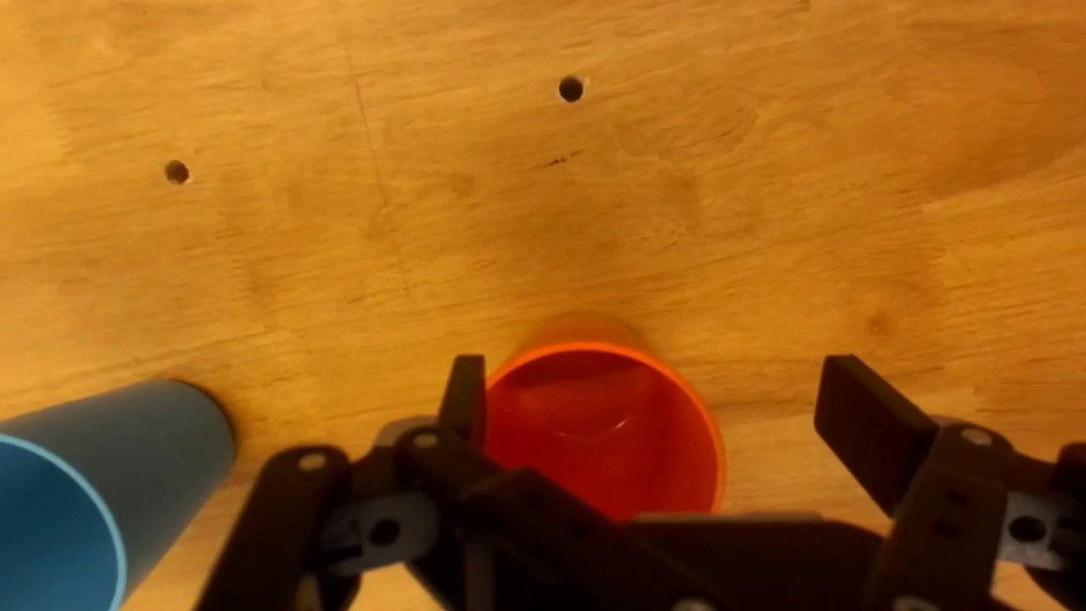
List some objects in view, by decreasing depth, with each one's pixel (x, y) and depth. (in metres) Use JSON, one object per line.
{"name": "orange cup", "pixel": [583, 402], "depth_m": 0.259}
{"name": "blue cup", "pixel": [94, 491], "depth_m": 0.188}

